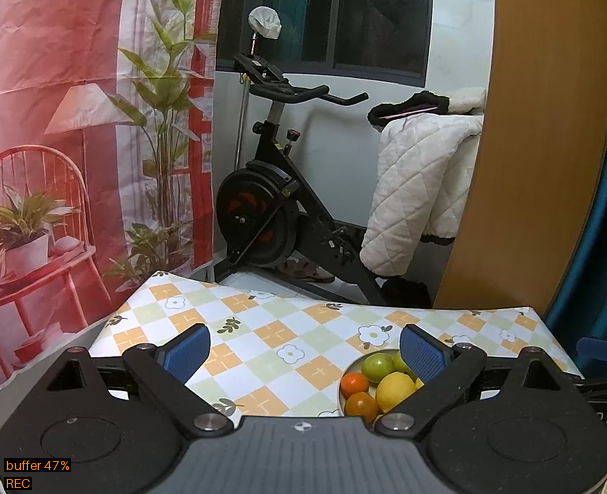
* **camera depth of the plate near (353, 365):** 44.5 centimeters.
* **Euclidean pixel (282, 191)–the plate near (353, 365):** 94.3 centimeters.
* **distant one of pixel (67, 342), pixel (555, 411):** Pixel (67, 342).
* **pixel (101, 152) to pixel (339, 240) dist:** 79.0 centimeters.
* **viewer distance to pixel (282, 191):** 128.3 centimeters.
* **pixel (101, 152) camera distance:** 73.5 centimeters.
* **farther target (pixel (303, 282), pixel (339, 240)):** Pixel (303, 282).
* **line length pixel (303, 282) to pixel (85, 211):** 102.3 centimeters.
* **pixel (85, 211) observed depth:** 75.1 centimeters.
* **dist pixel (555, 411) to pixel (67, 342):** 111.6 centimeters.
